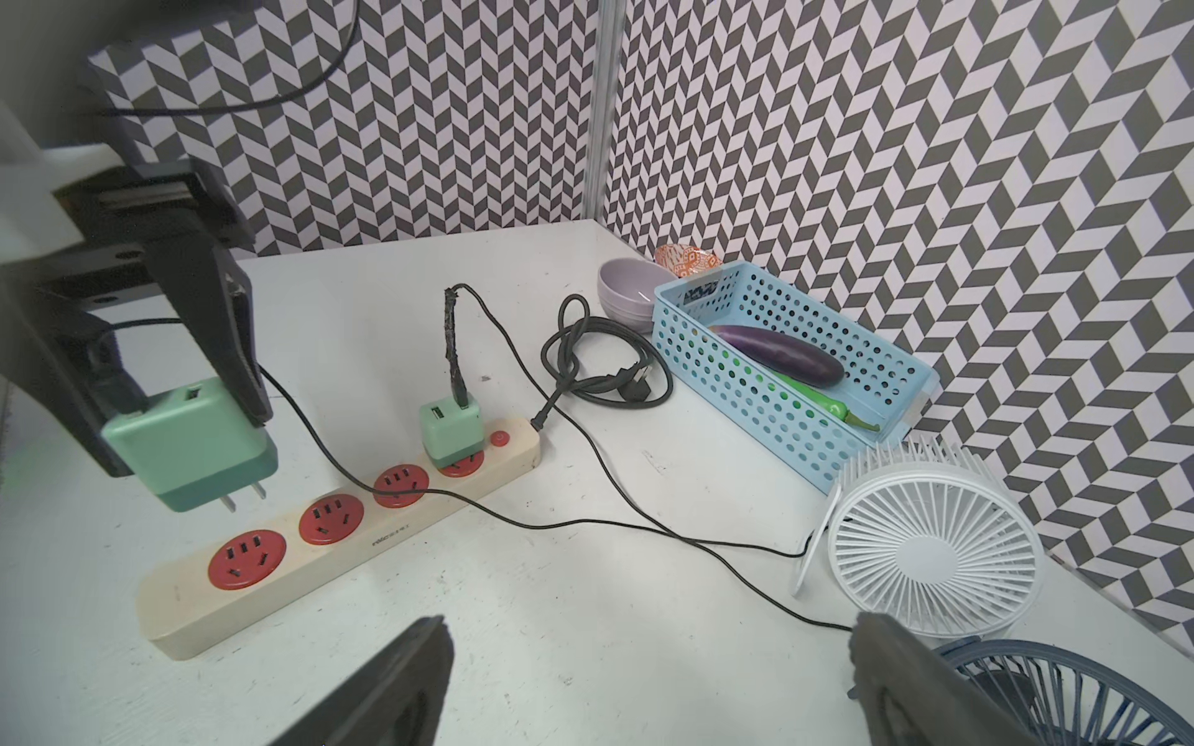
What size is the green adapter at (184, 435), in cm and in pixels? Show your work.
Actual size ≈ 5.4 cm
Endpoints: (162, 394), (220, 498)
Size in the image = √((220 - 162)² + (498 - 394)²) = 119 px
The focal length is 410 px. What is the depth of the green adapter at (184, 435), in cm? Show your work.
Distance from the camera = focal length · actual size / size in the image = 410 · 5.4 / 119 = 18.6 cm
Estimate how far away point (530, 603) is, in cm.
29.7
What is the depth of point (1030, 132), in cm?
37.2
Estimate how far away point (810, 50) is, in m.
0.49
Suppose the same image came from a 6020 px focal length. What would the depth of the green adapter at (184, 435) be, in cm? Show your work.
Distance from the camera = focal length · actual size / size in the image = 6020 · 5.4 / 119 = 273.2 cm
